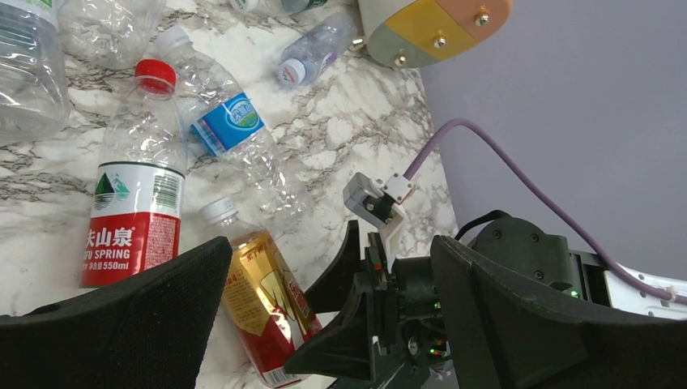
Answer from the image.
Please estimate how far pixel (201, 159) lies from pixel (236, 249). (in mm)
~109 millimeters
At what distance from the camera does pixel (32, 243) appear, in mm?
~251 millimeters
Can you tell how far pixel (201, 159) is from the camera, in mm?
~366 millimeters
